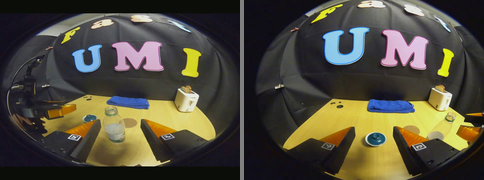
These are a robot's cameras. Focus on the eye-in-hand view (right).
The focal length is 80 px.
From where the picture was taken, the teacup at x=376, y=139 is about 9 inches away.
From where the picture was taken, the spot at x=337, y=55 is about 19 inches away.
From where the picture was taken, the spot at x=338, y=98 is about 29 inches away.
